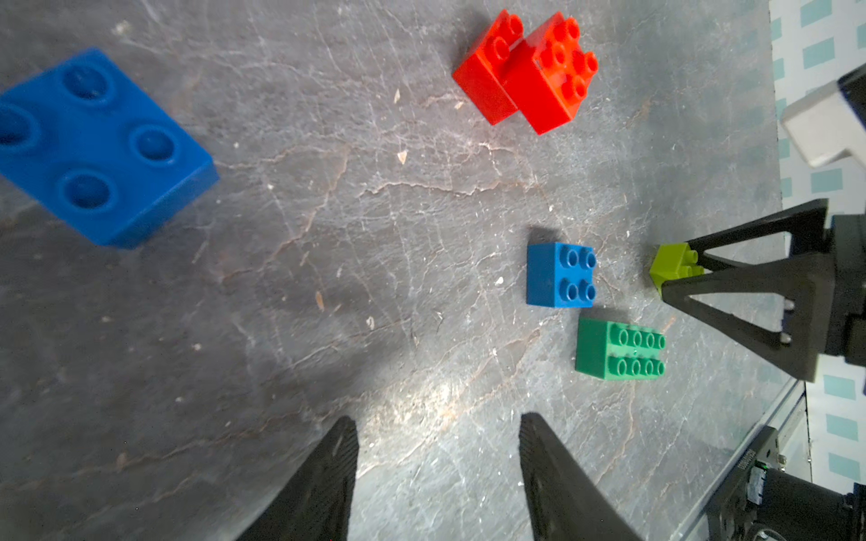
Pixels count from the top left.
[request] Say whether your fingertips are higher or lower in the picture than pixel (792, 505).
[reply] higher
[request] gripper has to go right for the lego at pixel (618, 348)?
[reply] yep
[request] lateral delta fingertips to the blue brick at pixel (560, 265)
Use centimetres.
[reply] right 6.5
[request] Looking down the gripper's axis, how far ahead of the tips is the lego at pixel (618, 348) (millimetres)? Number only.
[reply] 78
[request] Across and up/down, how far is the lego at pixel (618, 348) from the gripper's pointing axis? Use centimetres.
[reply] right 11.0, down 3.7
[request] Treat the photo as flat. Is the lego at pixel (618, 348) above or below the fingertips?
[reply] above
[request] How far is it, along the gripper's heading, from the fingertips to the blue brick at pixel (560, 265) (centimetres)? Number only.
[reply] 7.7
